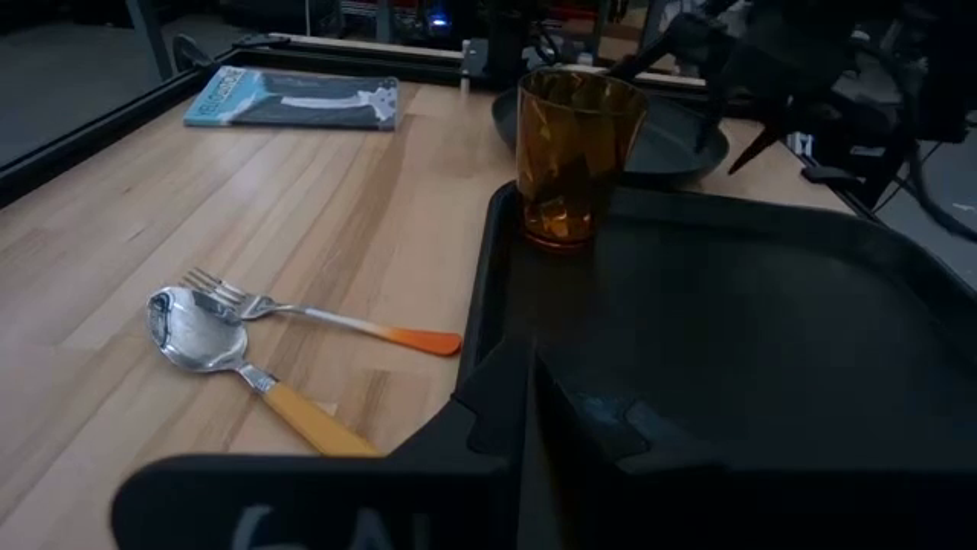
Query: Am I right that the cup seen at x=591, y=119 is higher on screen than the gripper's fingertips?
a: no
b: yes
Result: b
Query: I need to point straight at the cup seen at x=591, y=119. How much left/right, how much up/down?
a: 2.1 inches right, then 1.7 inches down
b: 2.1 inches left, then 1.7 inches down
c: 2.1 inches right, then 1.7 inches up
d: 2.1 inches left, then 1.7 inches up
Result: c
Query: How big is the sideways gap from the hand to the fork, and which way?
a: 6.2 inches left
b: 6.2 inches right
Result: a
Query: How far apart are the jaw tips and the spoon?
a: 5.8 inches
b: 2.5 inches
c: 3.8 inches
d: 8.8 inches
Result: d
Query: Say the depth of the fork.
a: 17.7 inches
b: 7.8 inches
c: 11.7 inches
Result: c
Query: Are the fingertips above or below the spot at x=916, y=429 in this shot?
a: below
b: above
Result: b
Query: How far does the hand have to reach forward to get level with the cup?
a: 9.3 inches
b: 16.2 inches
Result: a
